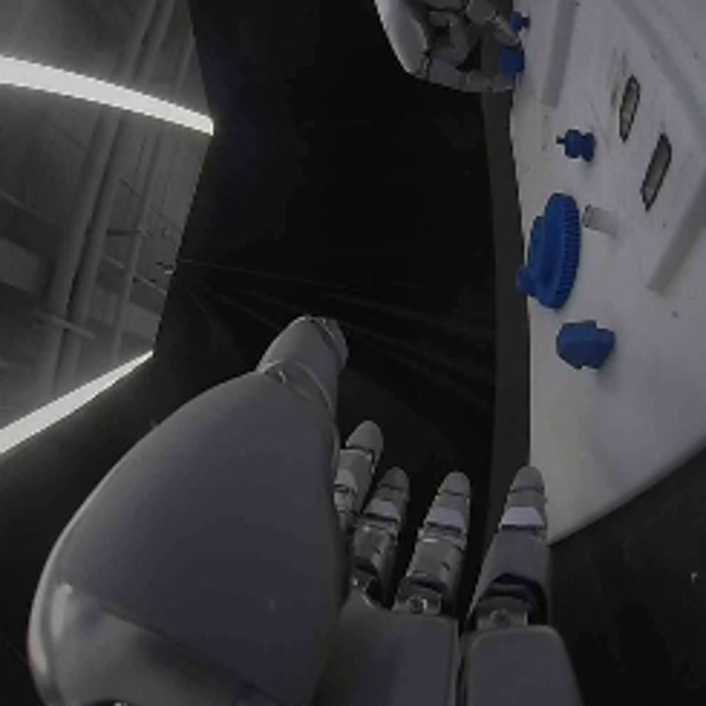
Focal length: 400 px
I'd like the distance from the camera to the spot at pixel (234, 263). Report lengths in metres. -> Approximately 1.26 m.
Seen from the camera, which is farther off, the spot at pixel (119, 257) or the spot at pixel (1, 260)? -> The spot at pixel (119, 257).
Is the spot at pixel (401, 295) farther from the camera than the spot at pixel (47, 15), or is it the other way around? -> The spot at pixel (47, 15).
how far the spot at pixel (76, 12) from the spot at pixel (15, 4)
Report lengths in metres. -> Approximately 0.39 m.
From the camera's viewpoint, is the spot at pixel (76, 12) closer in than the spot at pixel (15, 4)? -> No.
